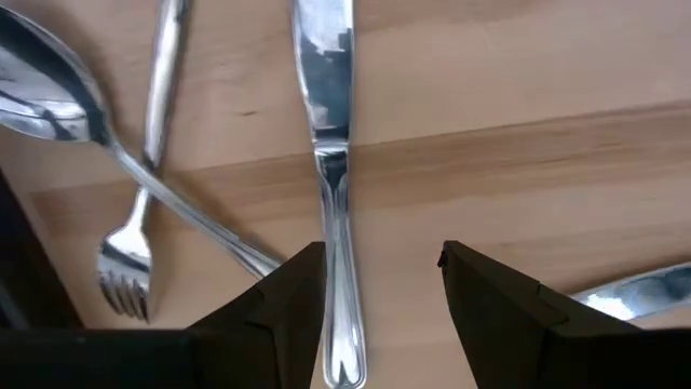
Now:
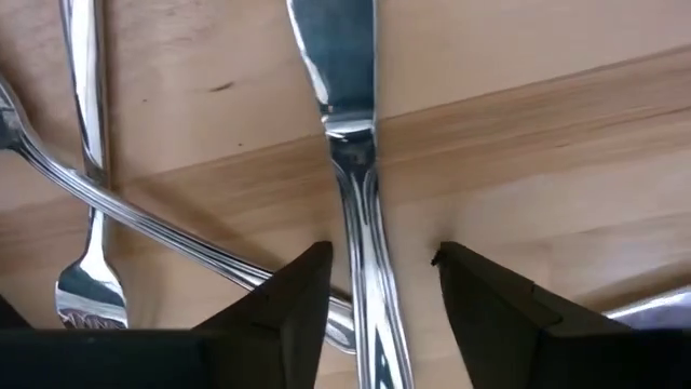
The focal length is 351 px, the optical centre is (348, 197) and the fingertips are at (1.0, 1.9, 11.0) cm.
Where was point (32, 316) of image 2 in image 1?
[72, 274]
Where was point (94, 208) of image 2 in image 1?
[143, 187]
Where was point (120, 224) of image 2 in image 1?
[160, 204]
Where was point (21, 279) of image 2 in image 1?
[68, 241]
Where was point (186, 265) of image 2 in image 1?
[203, 242]
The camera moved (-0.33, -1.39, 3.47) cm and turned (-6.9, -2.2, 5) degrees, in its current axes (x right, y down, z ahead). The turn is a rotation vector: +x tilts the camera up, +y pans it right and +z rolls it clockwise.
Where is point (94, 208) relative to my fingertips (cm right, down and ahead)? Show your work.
Same point in image 1: (143, 187)
Lens distortion: small
Without the rotation = (143, 187) rotated by (6.9, 2.2, -5) degrees = (157, 162)
Disparity in x = 157 − 94 = 63 px
Pixels from centre = 157 − 348 = -191 px
Depth = (focal length × move right − pixels from centre × move ahead) / disparity = (351 × (-0.33) − (-191) × 3.47) / 63 = (-115.83 − (-662.77)) / 63 = 546.94 / 63 = 8.7 cm
Right of the camera = (x − centre x) × depth / focal length = (94 − 348) × 8.7 / 351 = -6.3 cm
Down from the camera = (y − centre y) × depth / focal length = (208 − 197) × 8.7 / 351 = 0.3 cm
From the fingertips = (right, down, depth) − fingertips = (-6.3, 0.3, 8.7) − (1.0, 1.9, 11.0) = (-7.3, -1.6, -2.3) cm
Would the fingertips close on that exact spot? no
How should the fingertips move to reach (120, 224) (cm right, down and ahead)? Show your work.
Same point in image 1: (160, 204)
Lens distortion: small
Without the rotation = (160, 204) rotated by (6.9, 2.2, -5) degrees = (176, 177)
Disparity in x = 176 − 120 = 56 px
Pixels from centre = 176 − 348 = -172 px
Depth = (focal length × move right − pixels from centre × move ahead) / disparity = (351 × (-0.33) − (-172) × 3.47) / 56 = (-115.83 − (-596.84)) / 56 = 481.01 / 56 = 8.6 cm
Right of the camera = (x − centre x) × depth / focal length = (120 − 348) × 8.6 / 351 = -5.6 cm
Down from the camera = (y − centre y) × depth / focal length = (224 − 197) × 8.6 / 351 = 0.7 cm
From the fingertips = (right, down, depth) − fingertips = (-5.6, 0.7, 8.6) − (1.0, 1.9, 11.0) = (-6.6, -1.2, -2.4) cm
Would the fingertips close on that exact spot? no
